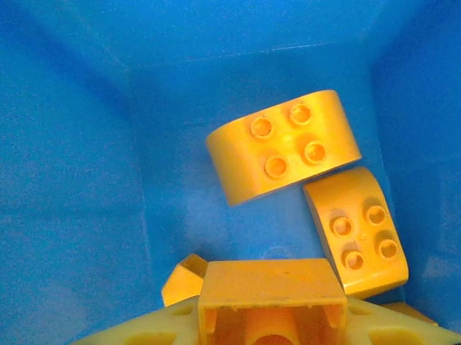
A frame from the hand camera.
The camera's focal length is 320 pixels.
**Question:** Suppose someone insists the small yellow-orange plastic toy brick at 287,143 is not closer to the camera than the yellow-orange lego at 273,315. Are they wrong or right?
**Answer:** right

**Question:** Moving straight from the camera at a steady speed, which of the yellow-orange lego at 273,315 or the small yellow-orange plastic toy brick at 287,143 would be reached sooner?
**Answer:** the yellow-orange lego

